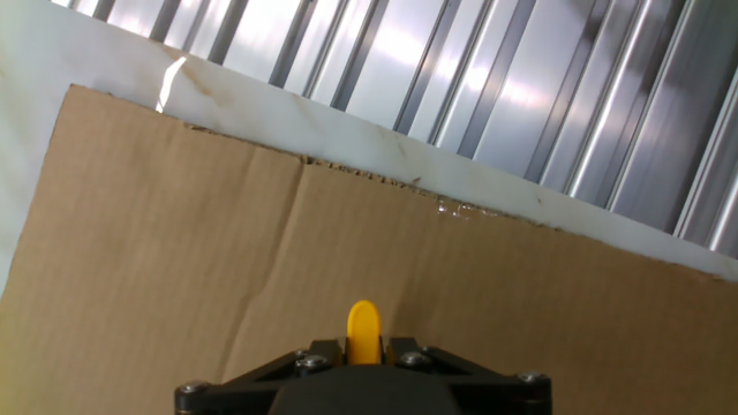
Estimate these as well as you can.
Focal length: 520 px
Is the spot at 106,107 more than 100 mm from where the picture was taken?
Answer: yes
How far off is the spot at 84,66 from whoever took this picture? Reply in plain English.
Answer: The range from the camera to the spot at 84,66 is 319 mm.
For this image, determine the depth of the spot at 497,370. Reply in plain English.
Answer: The depth of the spot at 497,370 is 283 mm.
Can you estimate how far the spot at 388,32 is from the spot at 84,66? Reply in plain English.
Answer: Straight-line distance, the spot at 84,66 to the spot at 388,32: 186 mm.
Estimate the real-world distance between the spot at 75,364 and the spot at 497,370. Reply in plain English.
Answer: Between the spot at 75,364 and the spot at 497,370, the distance is 241 mm.
